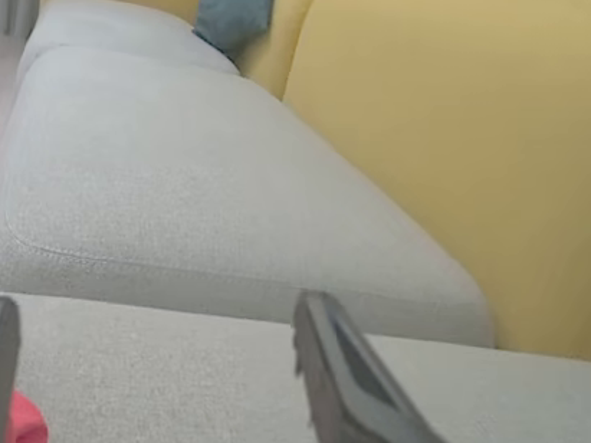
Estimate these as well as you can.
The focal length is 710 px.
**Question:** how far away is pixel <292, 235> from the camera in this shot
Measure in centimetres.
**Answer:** Depth: 77.2 centimetres.

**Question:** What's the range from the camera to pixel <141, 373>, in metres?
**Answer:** Around 0.408 metres.

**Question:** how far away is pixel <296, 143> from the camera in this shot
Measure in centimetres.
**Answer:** 115.8 centimetres, roughly.

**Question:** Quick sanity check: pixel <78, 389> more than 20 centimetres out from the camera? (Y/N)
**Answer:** Y

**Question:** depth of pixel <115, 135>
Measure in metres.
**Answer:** That's 0.918 metres.

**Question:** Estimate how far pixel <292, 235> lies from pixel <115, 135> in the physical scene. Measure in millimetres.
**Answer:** Roughly 304 millimetres in a straight line.

